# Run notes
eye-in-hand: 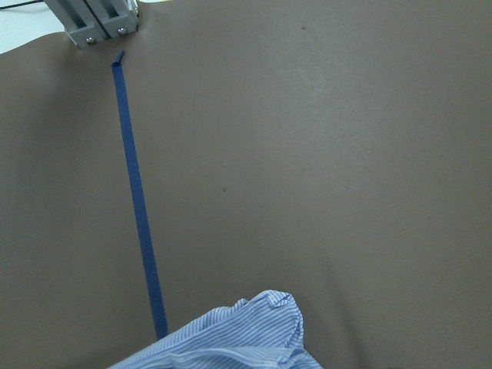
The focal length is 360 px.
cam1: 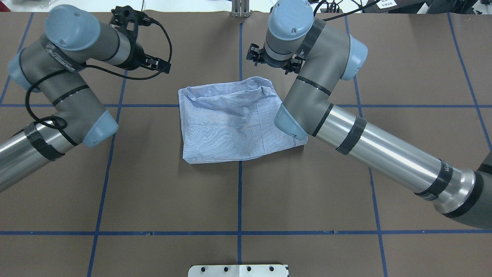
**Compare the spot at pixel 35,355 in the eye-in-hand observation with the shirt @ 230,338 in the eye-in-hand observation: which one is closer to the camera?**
shirt @ 230,338 in the eye-in-hand observation

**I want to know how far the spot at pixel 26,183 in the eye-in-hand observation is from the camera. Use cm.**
32.4

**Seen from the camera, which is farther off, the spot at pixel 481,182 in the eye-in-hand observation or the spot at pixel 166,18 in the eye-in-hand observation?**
spot at pixel 166,18 in the eye-in-hand observation

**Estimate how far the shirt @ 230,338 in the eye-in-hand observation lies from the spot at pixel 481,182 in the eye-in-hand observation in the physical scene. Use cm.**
22.5

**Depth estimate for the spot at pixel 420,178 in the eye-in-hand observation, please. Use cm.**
28.5

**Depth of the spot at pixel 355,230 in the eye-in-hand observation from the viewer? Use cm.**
27.8

